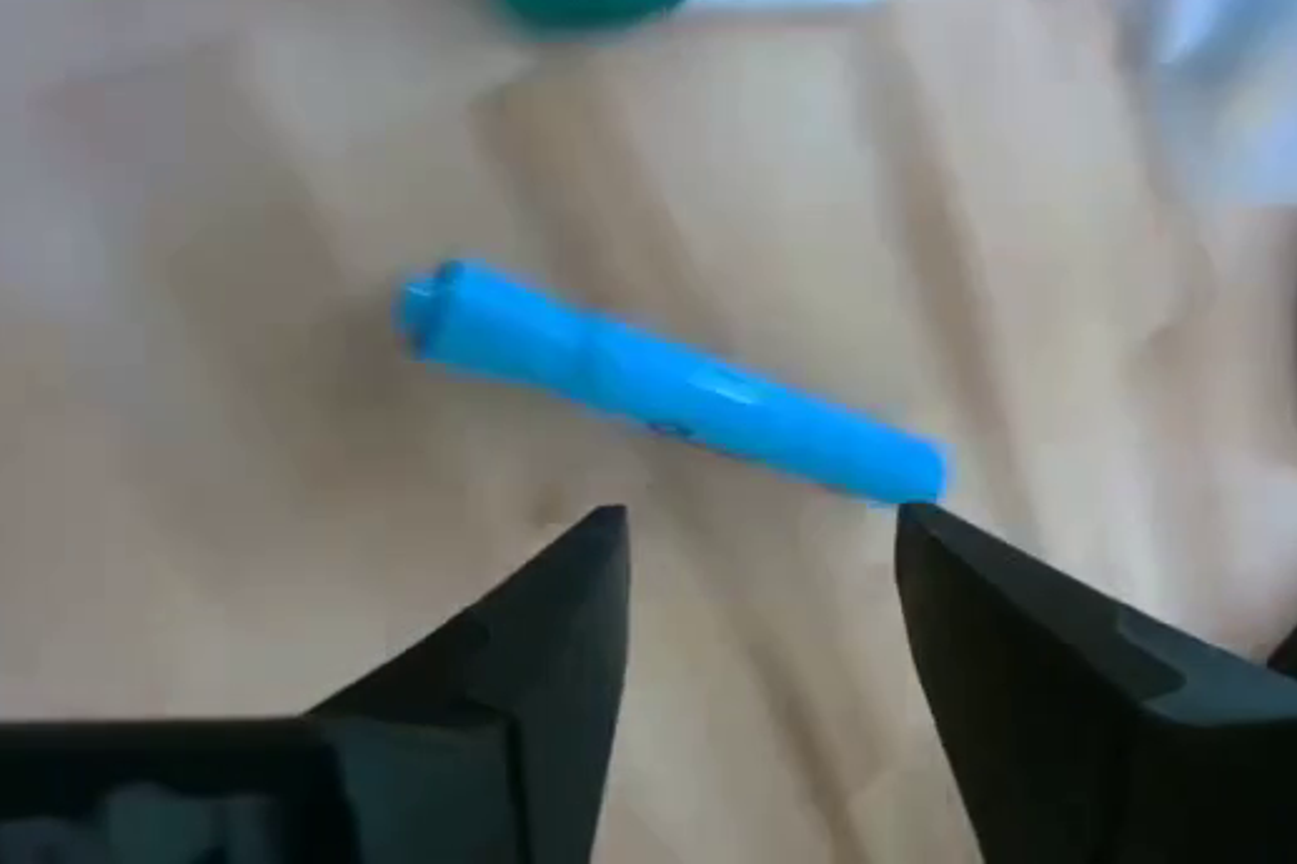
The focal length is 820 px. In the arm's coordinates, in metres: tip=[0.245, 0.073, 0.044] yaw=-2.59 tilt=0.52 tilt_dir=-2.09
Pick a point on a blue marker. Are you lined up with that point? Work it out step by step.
Blue marker: at (667, 414)
Going straight down, the gripper lands at: (626, 473)
Error right in the image ≈ 0.003 m
Error up in the image ≈ 0.012 m
Image right, in the arm's axes = (cos(yaw), sin(yaw)) = (cos(-2.59), sin(-2.59)) = (-0.852, -0.524)
Image up, in the arm's axes = (-sin(yaw), cos(yaw)) = (0.524, -0.852)
Move = error right × image right + error up × image up = 0.003 × (-0.852, -0.524) + 0.012 × (0.524, -0.852) = (0.004, -0.012) m
Target = tip + move = (0.245, 0.073) + (0.004, -0.012) = (0.249, 0.061) m
Length of the move = √(0.004² + (-0.012)²) = 0.013 m
Lined up (within 0.02 m)? 0.013 < 0.02, so yes
